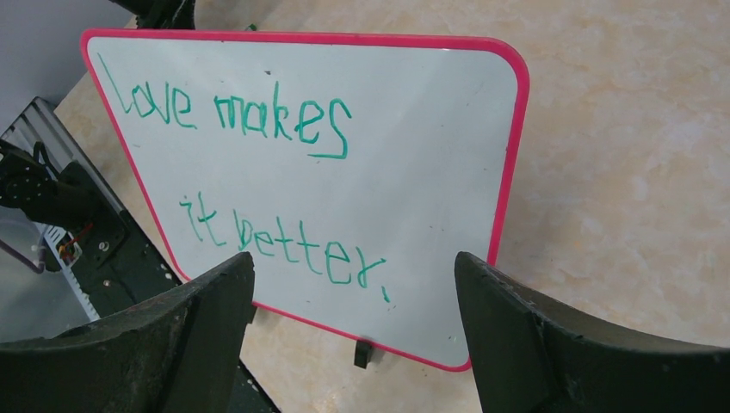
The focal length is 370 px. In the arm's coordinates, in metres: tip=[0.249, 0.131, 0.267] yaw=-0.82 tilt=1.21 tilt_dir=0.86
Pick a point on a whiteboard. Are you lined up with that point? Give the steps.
Whiteboard: at (320, 145)
Spot straight below the gripper: (417, 297)
Gap right in the picture ≈ -0.050 m
Gap up in the picture ≈ 0.097 m
Picture right, in the arm's axes = (cos(yaw), sin(yaw)) = (cos(-0.82), sin(-0.82)) = (0.682, -0.731)
Picture up, in the arm's axes = (-sin(yaw), cos(yaw)) = (0.731, 0.682)
Move = gap right * picture right + gap up * picture up = -0.050 * (0.682, -0.731) + 0.097 * (0.731, 0.682) = (0.037, 0.103) m
Target = tip + move = (0.249, 0.131) + (0.037, 0.103) = (0.286, 0.234) m
Length of the move = sqrt(0.037^2 + 0.103^2) = 0.109 m
Lined up (within 0.02 m)? 0.109 >= 0.02, so no
